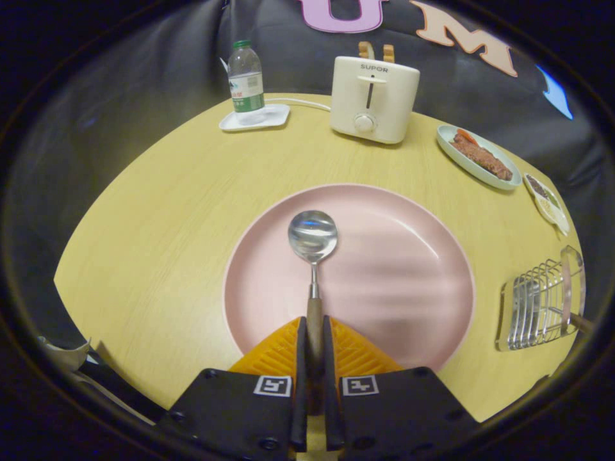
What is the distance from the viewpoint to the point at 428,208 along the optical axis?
225 millimetres

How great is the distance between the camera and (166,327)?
146 mm

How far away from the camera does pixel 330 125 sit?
31.1cm

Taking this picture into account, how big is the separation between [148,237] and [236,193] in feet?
0.431

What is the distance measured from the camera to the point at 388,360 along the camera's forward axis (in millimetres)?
79

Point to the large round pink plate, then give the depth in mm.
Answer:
[403, 256], 179 mm

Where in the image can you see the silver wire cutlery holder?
(538, 307)

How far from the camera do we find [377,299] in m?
0.158

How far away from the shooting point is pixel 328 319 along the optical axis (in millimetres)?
134

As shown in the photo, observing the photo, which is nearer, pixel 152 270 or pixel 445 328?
pixel 445 328

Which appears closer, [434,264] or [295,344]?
[295,344]

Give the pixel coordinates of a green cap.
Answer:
(242, 43)

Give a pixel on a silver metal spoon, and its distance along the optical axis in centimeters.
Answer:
[312,238], 17.9 centimeters

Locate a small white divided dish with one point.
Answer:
[548, 202]

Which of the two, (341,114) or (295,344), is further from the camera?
(341,114)

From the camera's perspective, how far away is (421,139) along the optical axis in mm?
333

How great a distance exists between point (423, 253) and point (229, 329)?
0.183 meters

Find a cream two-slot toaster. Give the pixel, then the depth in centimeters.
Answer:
[375,99], 22.9 centimeters

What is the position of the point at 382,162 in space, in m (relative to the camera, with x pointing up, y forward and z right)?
(0.116, 0.278, 0.107)

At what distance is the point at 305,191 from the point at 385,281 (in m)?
0.117

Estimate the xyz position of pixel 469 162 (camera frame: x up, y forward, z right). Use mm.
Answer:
(130, 244, 256)

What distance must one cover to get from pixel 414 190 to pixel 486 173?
15.1cm

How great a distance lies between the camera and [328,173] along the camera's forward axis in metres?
0.261
